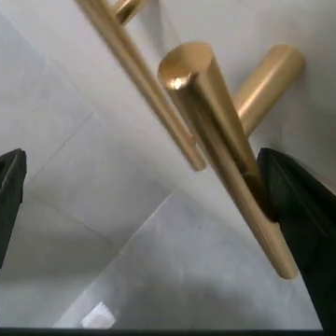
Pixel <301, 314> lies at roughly 62.2 centimeters from the camera.
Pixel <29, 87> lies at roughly 45.6 centimeters from the camera.
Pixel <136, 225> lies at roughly 81.4 centimeters from the camera.
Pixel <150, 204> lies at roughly 80.2 centimeters from the camera.
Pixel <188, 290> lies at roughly 74.9 centimeters from the camera.
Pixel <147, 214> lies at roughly 81.7 centimeters from the camera.
